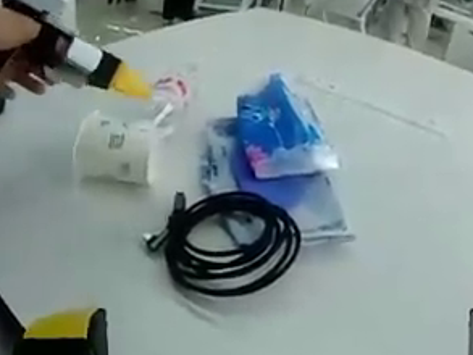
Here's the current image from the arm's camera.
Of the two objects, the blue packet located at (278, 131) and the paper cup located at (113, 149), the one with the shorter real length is the paper cup.
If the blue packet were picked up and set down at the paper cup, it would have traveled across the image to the left.
